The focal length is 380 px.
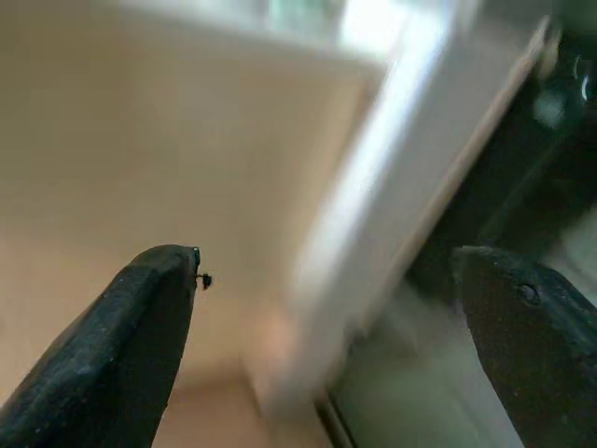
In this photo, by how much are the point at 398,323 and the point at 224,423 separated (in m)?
0.425

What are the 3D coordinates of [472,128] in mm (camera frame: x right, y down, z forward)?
(217, -115, 484)

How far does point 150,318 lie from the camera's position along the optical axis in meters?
0.069

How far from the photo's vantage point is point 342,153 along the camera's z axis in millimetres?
504

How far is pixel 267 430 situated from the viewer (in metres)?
0.796

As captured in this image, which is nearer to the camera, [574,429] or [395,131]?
[574,429]

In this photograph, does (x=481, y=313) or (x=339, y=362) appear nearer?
(x=481, y=313)

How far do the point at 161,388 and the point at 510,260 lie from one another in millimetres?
78

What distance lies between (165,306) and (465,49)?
0.424 meters

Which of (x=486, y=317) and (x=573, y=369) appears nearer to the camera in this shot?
(x=573, y=369)

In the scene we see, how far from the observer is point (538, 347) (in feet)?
0.230

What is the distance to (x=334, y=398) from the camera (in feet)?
2.760

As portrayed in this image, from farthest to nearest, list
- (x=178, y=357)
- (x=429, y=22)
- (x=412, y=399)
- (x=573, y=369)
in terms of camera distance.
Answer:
(x=412, y=399) → (x=429, y=22) → (x=178, y=357) → (x=573, y=369)

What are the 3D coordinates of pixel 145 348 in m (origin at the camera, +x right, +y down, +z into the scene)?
(-0.028, 0.023, 0.067)

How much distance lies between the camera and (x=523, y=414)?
74mm

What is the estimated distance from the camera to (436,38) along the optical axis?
39.4 centimetres

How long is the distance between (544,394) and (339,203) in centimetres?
46.2

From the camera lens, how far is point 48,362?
0.058 metres

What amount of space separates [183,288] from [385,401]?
0.841 meters

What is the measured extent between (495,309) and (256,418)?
2.752 ft

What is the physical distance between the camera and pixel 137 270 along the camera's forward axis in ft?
0.248

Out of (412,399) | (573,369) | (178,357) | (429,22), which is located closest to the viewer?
(573,369)

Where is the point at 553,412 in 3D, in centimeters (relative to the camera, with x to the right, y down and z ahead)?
(4.4, 3.4, 6.7)
